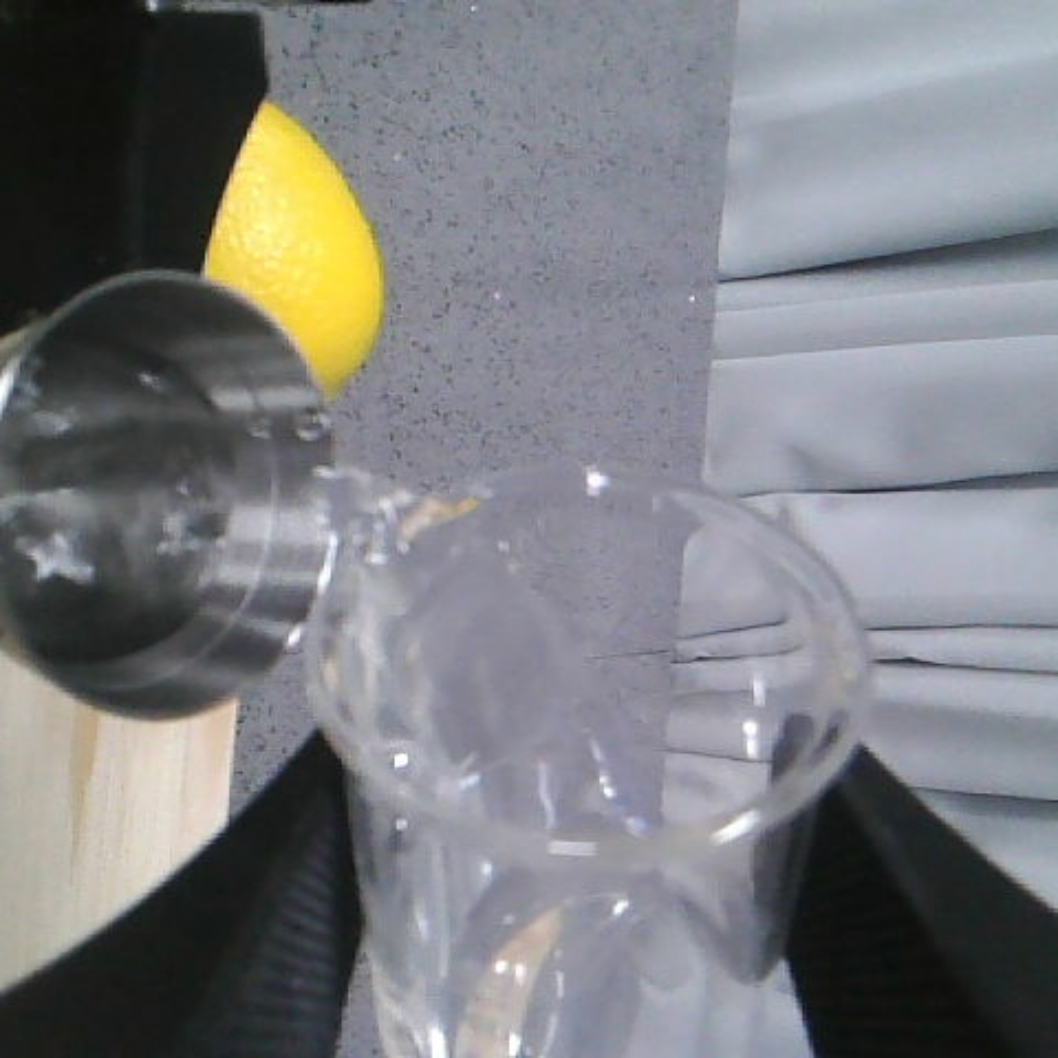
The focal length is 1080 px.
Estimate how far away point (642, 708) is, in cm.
11.8
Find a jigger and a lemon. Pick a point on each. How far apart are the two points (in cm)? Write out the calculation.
Jigger: at (104, 497), depth ≈ 12.4 cm
Lemon: at (289, 241), depth ≈ 24.9 cm
Gap across the image ≈ 6.1 cm
Depth gap = 24.9 - 12.4 = 12.5 cm
Distance = √(gap across the image² + depth gap²) = √(6.1² + 12.5²) = 13.9 cm
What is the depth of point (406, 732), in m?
0.11
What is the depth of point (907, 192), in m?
0.55
